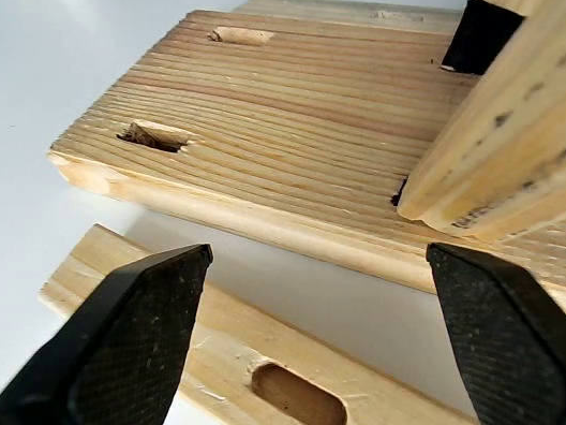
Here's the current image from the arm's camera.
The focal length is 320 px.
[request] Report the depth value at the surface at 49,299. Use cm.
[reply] 13.8 centimeters
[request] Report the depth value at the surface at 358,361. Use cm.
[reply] 10.1 centimeters
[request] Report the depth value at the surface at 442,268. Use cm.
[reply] 8.2 centimeters
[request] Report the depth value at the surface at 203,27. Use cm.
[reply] 23.2 centimeters
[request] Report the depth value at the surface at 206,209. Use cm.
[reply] 15.4 centimeters
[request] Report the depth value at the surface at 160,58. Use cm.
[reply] 21.5 centimeters
